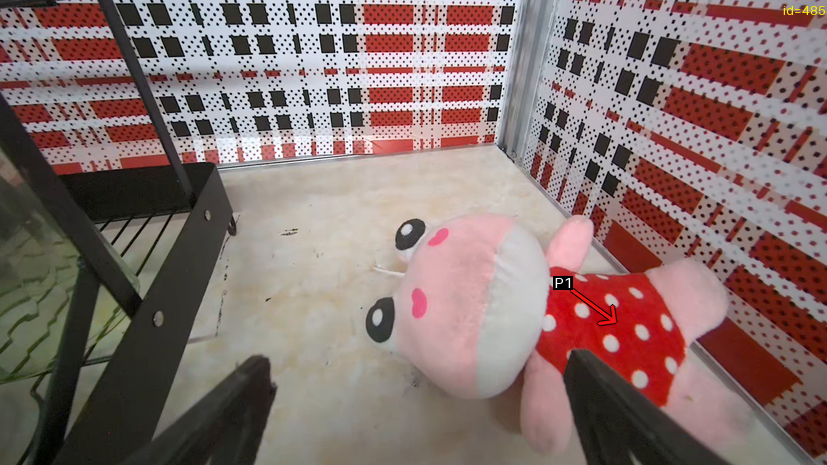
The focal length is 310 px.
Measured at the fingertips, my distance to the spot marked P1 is 5.6 in.
